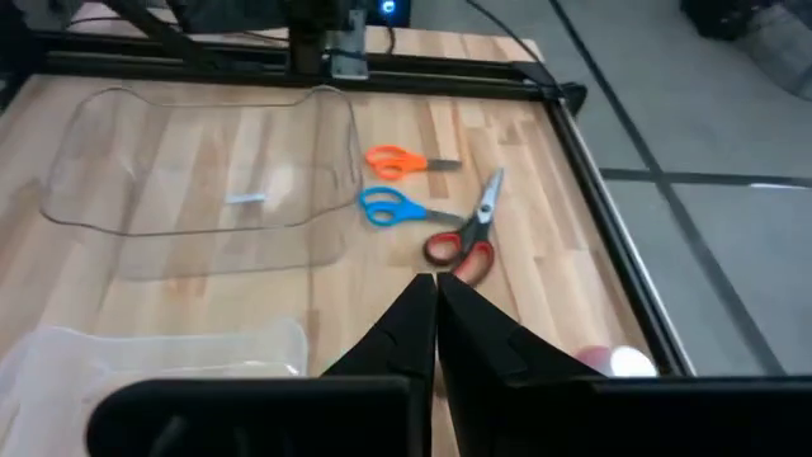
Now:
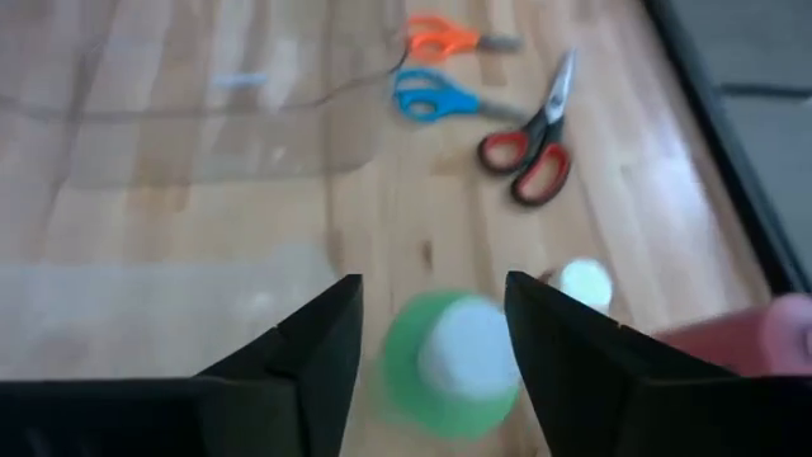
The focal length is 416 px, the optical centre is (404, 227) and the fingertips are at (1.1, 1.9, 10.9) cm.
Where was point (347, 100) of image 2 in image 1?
[324, 217]
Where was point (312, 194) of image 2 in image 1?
[298, 281]
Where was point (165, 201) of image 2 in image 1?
[189, 288]
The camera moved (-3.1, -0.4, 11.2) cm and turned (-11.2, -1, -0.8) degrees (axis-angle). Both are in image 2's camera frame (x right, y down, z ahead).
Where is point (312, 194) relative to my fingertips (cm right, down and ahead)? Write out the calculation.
Match in image 1: (298, 281)
Lens distortion: small
Without the rotation = (298, 281) rotated by (11.2, 1, 0.8) degrees = (306, 198)
Disparity in x = 306 - 312 = -6 px, too small to triangulate
Depth by eye ≈ 31.3 cm
Right of the camera = (x - centre x) * depth / focal length = (312 - 404) * 31.3 / 416 = -6.9 cm
Down from the camera = (y - centre y) * depth / focal length = (194 - 227) * 31.3 / 416 = -2.5 cm
From the fingertips = (right, down, depth) - fingertips = (-6.9, -2.5, 31.3) - (1.1, 1.9, 10.9) = (-8.0, -4.4, 20.4) cm
Would closing now pinch that exact spot? no
